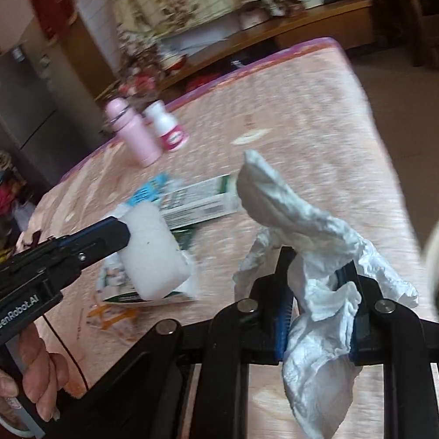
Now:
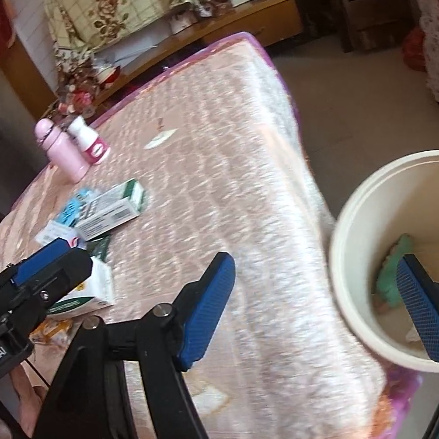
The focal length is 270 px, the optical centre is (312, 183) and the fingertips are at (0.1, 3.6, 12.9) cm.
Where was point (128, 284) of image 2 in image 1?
[219, 282]
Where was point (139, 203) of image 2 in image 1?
[235, 201]
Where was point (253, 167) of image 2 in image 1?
[365, 181]
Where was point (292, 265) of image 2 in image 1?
[408, 279]
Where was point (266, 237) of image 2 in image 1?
[383, 251]
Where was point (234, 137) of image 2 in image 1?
[341, 147]
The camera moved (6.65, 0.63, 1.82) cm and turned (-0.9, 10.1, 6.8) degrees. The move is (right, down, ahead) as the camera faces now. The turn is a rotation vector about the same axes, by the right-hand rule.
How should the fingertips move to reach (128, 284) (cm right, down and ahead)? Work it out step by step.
In image 1: (219, 282)
Lens distortion: too large to triangulate
Depth ≈ 22.4 cm
Right of the camera ≈ -19.6 cm
Down from the camera ≈ 10.8 cm
Offset = (right, down, depth) - fingertips = (-19.6, 10.8, 22.4) - (0.1, 3.6, 12.9) = (-19.7, 7.2, 9.5) cm
If I closed now, would that point be between the fingertips? no
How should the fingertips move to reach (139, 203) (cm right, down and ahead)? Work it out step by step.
In image 1: (235, 201)
Lens distortion: too large to triangulate
Depth ≈ 28.5 cm
Right of the camera ≈ -21.5 cm
Down from the camera ≈ 2.5 cm
Offset = (right, down, depth) - fingertips = (-21.5, 2.5, 28.5) - (0.1, 3.6, 12.9) = (-21.6, -1.1, 15.6) cm
If I closed now, would that point be between the fingertips? no
